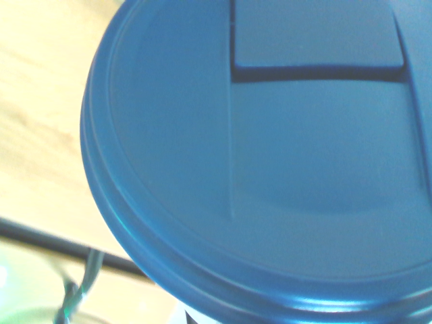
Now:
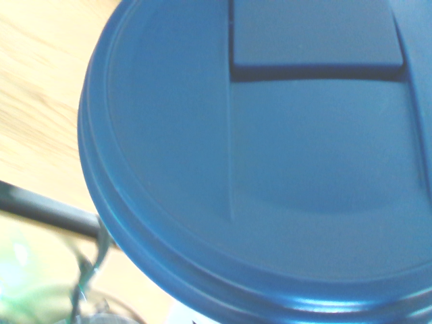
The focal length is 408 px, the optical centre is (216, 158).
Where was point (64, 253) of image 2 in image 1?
[50, 275]
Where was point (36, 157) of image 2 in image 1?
[15, 181]
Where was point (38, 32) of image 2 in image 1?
[18, 47]
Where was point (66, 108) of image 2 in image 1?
[49, 129]
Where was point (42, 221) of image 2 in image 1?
[27, 242]
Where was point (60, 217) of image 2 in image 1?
[46, 237]
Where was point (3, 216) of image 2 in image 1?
out of view
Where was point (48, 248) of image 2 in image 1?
[33, 270]
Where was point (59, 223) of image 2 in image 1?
[45, 244]
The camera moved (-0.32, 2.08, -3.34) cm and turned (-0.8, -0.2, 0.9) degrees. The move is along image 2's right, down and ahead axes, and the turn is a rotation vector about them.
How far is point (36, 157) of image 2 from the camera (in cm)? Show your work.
In image 1: (15, 181)
Lens distortion: small
Corrected for the turn = (15, 181) rotated by (0.8, 0.2, -0.9) degrees = (17, 178)
Shift in y = 178 - 157 = 21 px
Pixels from centre = 178 - 158 = 20 px
Depth = (focal length · move down - pixels from centre · move ahead) / shift = (408 · 2.08 - 20 · (-3.34)) / 21 = (848.64 - (-66.8)) / 21 = 915.44 / 21 = 43.6 cm
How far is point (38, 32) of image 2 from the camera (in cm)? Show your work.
In image 1: (18, 47)
Lens distortion: small
Corrected for the turn = (18, 47) rotated by (0.8, 0.2, -0.9) degrees = (17, 44)
Shift in x = 17 - 38 = -21 px
Pixels from centre = 17 - 216 = -199 px
Depth = (focal length · move right - pixels from centre · move ahead) / shift = (408 · (-0.32) - (-199) · (-3.34)) / (-21) = (-130.56 - 664.66) / (-21) = -795.22 / (-21) = 37.9 cm
